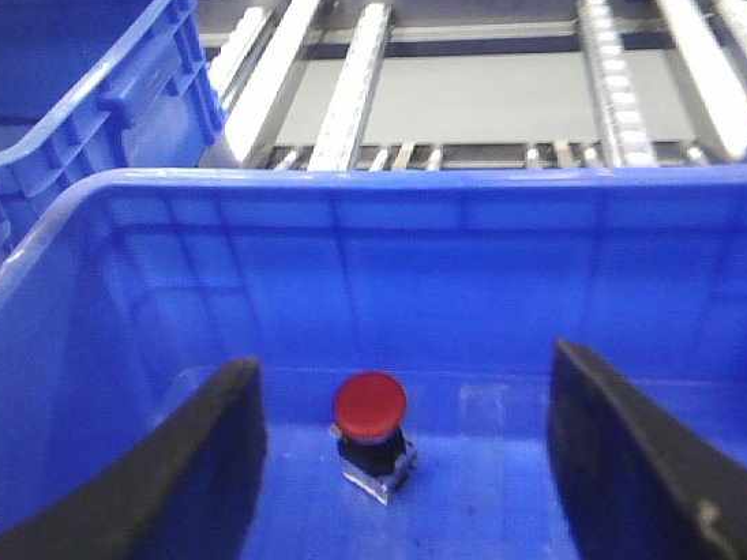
Find the blue crate at pixel (85,82) in the image. Is the red button to the right or left of it?
Right.
Is the red button less than 20 mm in width? (Y/N)
N.
Relative to the red button, is the blue crate at pixel (85,82) up or down in the image?
Up.
